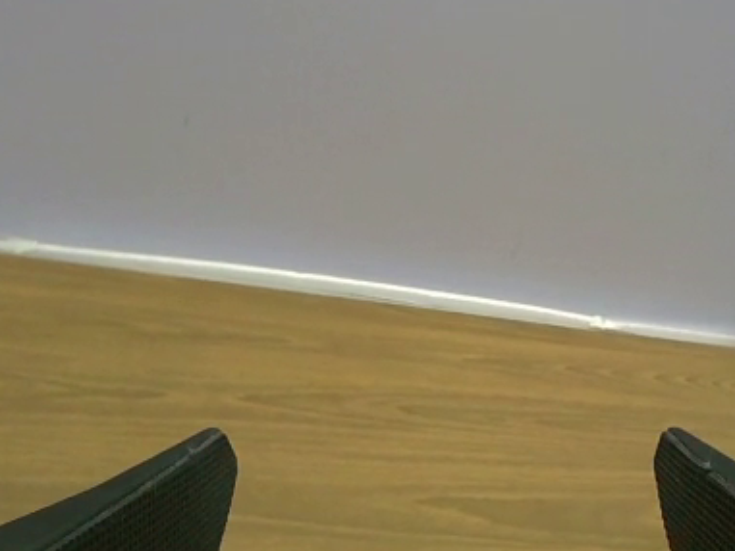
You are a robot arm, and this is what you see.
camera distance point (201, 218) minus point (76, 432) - 17.5 centimetres
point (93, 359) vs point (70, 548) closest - Point (70, 548)
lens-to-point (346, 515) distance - 49.7 centimetres
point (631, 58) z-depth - 61.5 centimetres
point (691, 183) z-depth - 67.9 centimetres
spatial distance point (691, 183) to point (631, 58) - 14.0 centimetres
